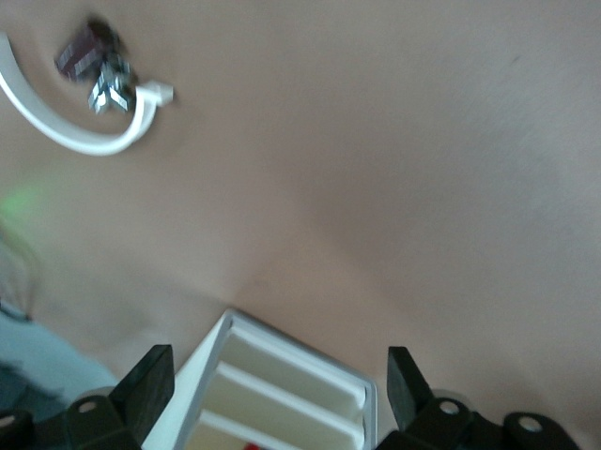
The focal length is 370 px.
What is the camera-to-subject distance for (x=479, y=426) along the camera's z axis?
0.333 feet

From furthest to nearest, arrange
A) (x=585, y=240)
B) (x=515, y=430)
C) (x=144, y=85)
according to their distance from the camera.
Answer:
(x=585, y=240)
(x=144, y=85)
(x=515, y=430)

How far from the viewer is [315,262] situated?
1.526 feet

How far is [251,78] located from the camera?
33.4 cm

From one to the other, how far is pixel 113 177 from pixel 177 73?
0.170 metres

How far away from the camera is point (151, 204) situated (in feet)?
1.491

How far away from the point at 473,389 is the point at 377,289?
0.267 metres

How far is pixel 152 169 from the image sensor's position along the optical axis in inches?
16.50

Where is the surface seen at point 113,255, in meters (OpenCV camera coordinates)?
(-0.280, 0.039, 0.532)

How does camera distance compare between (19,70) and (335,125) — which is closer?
(335,125)

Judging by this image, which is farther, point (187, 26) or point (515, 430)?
point (187, 26)

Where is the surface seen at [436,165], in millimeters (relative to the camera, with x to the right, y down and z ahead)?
(129, -62, 353)

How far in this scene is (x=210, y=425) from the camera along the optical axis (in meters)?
0.436

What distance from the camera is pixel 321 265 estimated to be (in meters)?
0.466

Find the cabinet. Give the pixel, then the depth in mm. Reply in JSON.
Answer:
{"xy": [281, 395], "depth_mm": 514}

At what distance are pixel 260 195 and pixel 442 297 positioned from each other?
0.262 m

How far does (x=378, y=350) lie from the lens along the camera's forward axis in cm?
55.6

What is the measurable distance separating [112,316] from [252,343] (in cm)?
27.4
